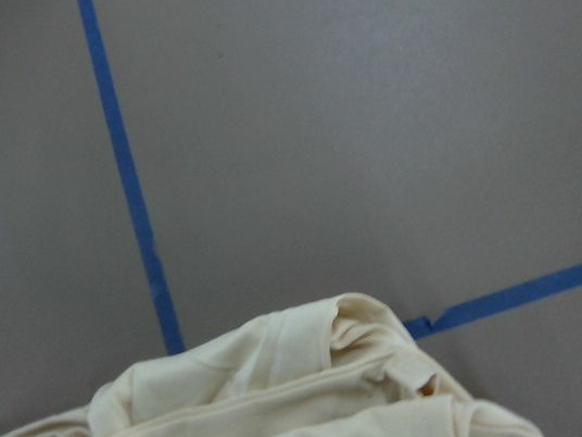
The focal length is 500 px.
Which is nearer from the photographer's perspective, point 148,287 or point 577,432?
point 577,432

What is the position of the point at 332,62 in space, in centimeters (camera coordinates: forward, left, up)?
(28.9, -2.4, 9.0)

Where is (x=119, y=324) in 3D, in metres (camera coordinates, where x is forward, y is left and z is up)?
(0.273, 0.092, -0.057)

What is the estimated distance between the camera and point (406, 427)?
0.705ft

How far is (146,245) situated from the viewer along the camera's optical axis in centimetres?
28.0

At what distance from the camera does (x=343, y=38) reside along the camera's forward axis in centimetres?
29.1

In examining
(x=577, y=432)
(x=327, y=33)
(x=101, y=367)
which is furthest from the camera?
(x=327, y=33)

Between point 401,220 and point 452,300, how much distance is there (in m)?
0.047

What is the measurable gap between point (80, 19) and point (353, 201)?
8.41 inches

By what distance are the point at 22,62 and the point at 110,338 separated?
0.187m

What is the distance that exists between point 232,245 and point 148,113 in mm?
97

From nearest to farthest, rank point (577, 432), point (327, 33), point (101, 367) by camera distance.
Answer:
point (577, 432) → point (101, 367) → point (327, 33)

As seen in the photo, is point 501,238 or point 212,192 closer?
point 501,238

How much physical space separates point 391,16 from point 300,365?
20.1 cm

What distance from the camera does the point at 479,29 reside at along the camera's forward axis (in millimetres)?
280

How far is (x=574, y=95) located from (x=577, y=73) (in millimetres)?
13

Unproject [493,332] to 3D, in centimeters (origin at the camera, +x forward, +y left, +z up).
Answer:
(24.6, -9.8, -5.5)

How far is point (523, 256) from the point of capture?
25.2 cm

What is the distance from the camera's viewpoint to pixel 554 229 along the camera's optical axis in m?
0.252

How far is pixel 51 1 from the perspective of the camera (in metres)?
0.326

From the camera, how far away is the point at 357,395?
0.239 metres

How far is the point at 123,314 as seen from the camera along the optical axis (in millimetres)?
274
